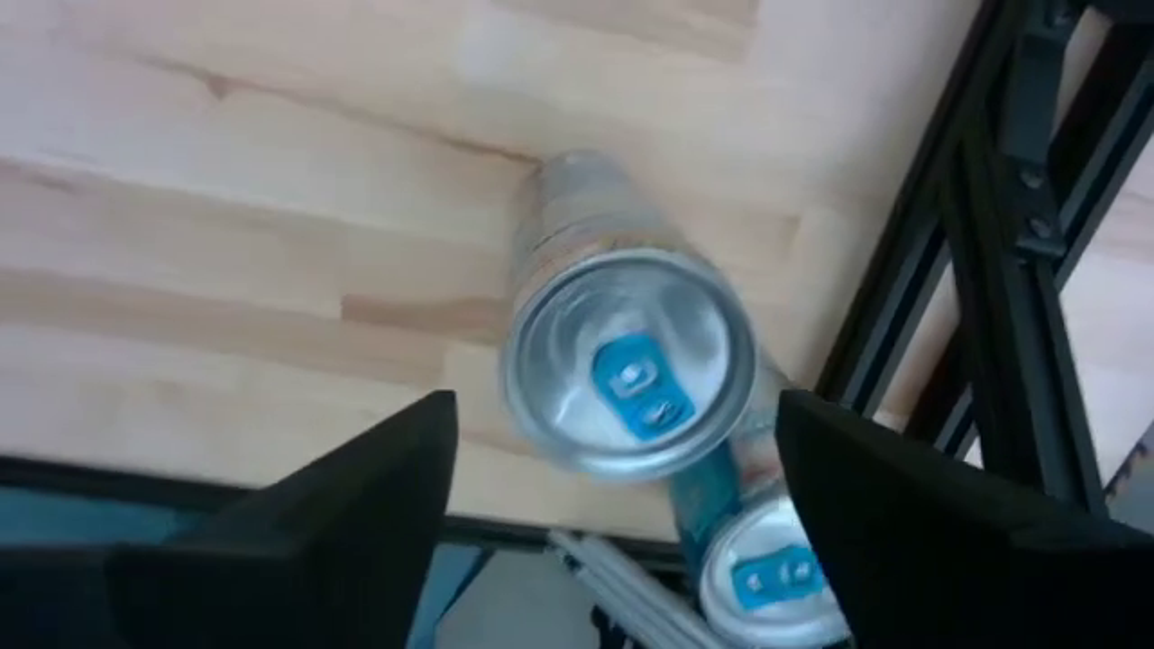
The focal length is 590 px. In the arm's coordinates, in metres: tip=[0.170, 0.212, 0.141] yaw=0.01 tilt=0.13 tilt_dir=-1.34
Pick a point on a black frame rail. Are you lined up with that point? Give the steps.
Black frame rail: pixel (974, 307)
Where the gripper would land: (624, 389)
Gap right in the image ≈ 0.124 m
Gap up in the image ≈ -0.018 m, after correcting for the viewing angle (in raw pixels, the point is above the landing spot)
Image right, in the arm's axes = (cos(yaw), sin(yaw)) = (cos(0.01), sin(0.01)) = (1.000, 0.010)
Image up, in the arm's axes = (-sin(yaw), cos(yaw)) = (-0.010, 1.000)
Move = gap right × image right + gap up × image up = 0.124 × (1.000, 0.010) + (-0.018) × (-0.010, 1.000) = (0.124, -0.017) m
Goal = tip + move = (0.170, 0.212) + (0.124, -0.017) = (0.294, 0.195) m
Length of the move = √(0.124² + (-0.017)²) = 0.125 m
Lined up (within 0.02 m)? 0.125 ≥ 0.02, so no
